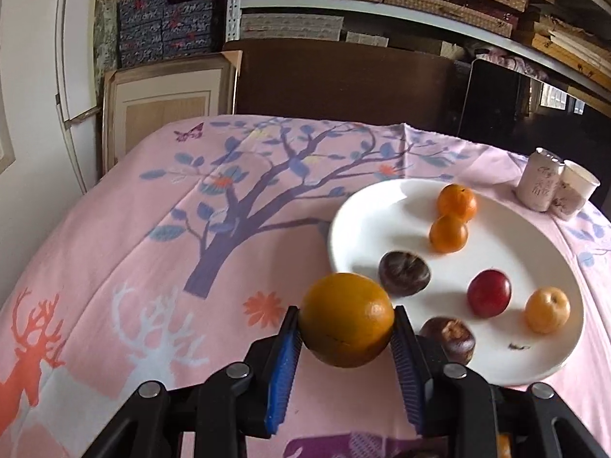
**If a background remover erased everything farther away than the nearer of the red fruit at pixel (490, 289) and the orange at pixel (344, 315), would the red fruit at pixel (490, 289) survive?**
no

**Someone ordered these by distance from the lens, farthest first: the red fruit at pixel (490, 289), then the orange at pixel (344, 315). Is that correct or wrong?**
correct

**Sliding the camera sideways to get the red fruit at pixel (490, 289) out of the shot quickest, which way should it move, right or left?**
left

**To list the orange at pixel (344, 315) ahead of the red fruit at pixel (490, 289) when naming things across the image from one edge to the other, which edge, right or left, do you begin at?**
left

